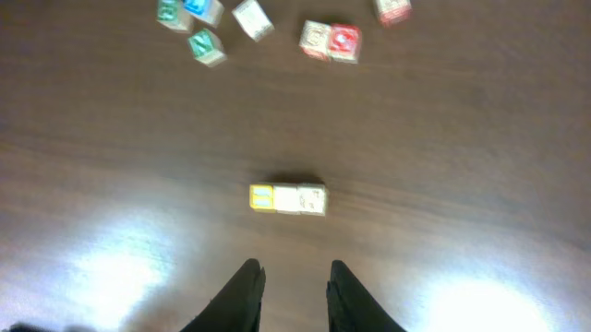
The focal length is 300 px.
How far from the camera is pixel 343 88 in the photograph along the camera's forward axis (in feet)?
1.242

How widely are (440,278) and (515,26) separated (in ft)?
1.005

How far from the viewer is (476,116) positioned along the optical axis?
0.346 m

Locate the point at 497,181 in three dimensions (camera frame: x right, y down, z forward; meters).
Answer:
(0.239, 0.019, 0.347)

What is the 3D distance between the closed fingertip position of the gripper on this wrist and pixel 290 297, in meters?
0.359

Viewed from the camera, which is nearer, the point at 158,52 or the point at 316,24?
the point at 316,24

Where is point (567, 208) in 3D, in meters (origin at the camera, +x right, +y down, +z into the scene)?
(0.308, 0.049, 0.333)

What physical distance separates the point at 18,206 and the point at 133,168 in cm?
25.4

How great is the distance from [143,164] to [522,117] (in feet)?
1.659

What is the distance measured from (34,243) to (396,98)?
643 mm

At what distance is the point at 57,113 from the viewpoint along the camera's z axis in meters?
0.487

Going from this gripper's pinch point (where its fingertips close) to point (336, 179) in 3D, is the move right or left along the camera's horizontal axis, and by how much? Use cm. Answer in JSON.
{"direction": "right", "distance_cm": 5.7}

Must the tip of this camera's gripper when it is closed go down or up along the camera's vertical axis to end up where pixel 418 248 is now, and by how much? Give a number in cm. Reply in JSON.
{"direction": "down", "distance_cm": 7.0}

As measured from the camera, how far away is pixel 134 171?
46.2 cm

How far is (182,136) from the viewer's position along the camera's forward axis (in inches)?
17.23

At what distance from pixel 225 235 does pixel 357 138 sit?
23.2cm

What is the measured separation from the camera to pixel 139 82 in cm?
44.7

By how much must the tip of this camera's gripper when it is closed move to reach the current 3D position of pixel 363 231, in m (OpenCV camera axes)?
(0.092, 0.051, 0.294)

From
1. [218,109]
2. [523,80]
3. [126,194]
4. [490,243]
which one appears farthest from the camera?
[126,194]

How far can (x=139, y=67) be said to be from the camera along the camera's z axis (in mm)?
444

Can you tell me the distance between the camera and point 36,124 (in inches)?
19.66

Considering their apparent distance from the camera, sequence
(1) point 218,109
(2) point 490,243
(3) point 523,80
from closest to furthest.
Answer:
(3) point 523,80 < (2) point 490,243 < (1) point 218,109

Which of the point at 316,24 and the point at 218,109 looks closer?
the point at 316,24

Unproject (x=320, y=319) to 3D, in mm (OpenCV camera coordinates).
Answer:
(39, 214, 413)

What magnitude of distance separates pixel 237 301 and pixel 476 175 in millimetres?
367

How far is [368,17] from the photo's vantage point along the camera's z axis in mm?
364

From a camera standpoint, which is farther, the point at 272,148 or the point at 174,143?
the point at 174,143
